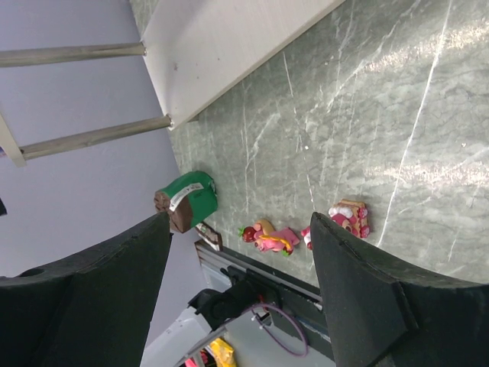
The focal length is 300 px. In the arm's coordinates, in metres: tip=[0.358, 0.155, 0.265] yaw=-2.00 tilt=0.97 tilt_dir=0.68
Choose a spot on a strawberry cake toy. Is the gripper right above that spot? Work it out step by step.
Strawberry cake toy: pixel (348, 214)
Going straight down, the gripper lands at: (456, 123)
Gap right in the picture ≈ -0.076 m
Gap up in the picture ≈ -0.134 m
Picture right, in the arm's axes = (cos(yaw), sin(yaw)) = (cos(-2.00), sin(-2.00)) = (-0.416, -0.909)
Picture up, in the arm's axes = (-sin(yaw), cos(yaw)) = (0.909, -0.416)
Move = gap right × picture right + gap up × picture up = -0.076 × (-0.416, -0.909) + (-0.134) × (0.909, -0.416) = (-0.090, 0.125) m
Goal = tip + move = (0.358, 0.155) + (-0.090, 0.125) = (0.268, 0.280) m
Distance to move = √((-0.090)² + 0.125²) = 0.154 m
Lined up (within 0.02 m)? 0.154 ≥ 0.02, so no
